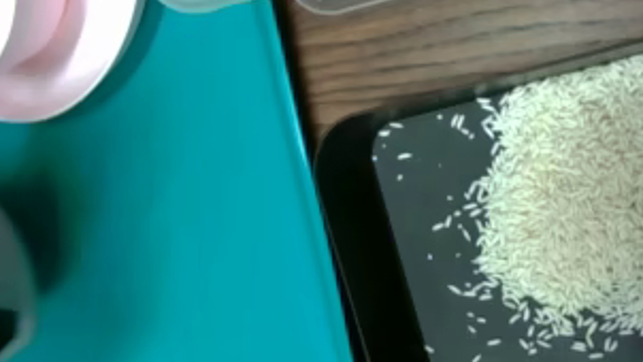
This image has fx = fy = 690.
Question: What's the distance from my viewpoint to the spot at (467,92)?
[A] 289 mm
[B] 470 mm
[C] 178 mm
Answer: [A] 289 mm

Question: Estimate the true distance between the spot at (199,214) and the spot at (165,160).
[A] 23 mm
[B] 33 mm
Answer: [B] 33 mm

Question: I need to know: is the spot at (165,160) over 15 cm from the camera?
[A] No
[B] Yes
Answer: [B] Yes

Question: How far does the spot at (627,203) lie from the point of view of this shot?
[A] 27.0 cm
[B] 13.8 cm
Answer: [A] 27.0 cm

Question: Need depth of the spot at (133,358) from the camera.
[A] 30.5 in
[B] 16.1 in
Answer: [B] 16.1 in

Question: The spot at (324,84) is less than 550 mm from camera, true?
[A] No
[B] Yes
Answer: [B] Yes

